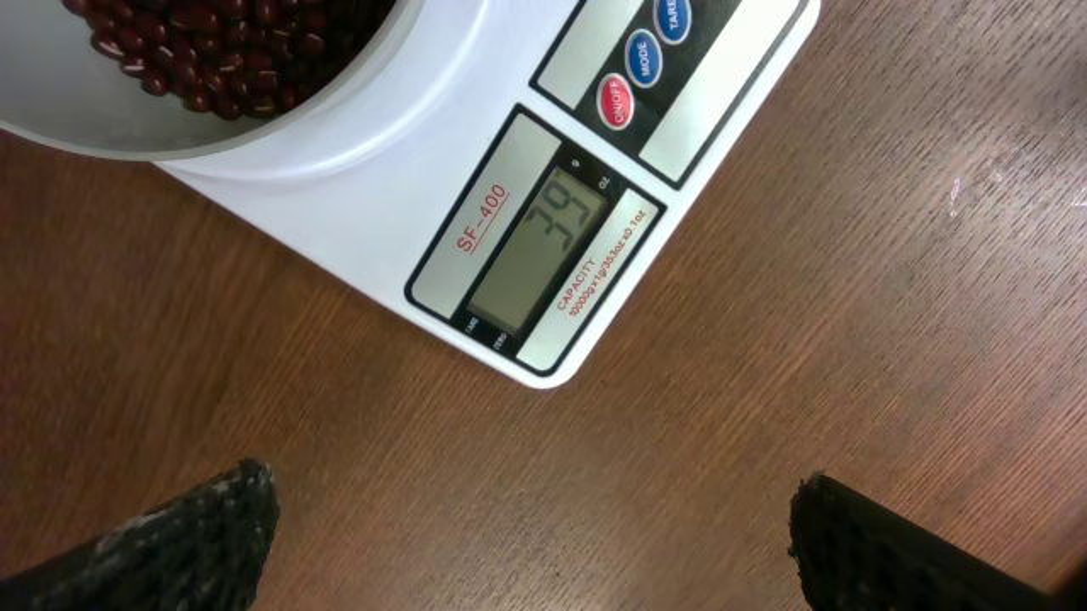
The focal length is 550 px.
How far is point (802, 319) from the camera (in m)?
0.196
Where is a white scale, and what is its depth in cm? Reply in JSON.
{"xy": [484, 185], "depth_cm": 16.5}
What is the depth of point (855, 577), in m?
0.081
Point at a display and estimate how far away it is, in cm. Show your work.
Position in the image: (561, 218)
Edge pixels: (492, 323), (582, 183)
Apparent span = √((582 − 492)² + (323 − 183)²) = 166 px
True span ≈ 5.2 cm
Distance from the camera = focal length × true span ÷ apparent span = 550 × 5.2 ÷ 166 = 17.2 cm
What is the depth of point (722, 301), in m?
0.194
